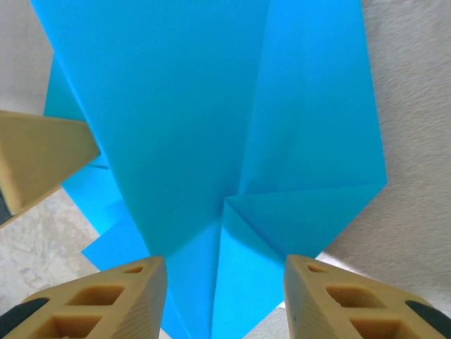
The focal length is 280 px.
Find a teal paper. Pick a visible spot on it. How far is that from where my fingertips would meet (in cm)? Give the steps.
Where the fingertips would meet: at (225, 268), depth ≈ 9.4 cm
Teal paper: at (229, 111), depth ≈ 9.0 cm
Forward = object depth − fingertip depth = 9.0 − 9.4 = -0.4 cm
Right of the fingertips ≈ 0.1 cm
Down from the fingertips ≈ -5.2 cm
Total distance = √(forward² + right² + down²) = √((-0.4)² + 0.1² + (-5.2)²) = 5.2 cm
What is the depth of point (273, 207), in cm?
9.6
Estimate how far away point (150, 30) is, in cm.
7.2
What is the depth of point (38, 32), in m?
0.169
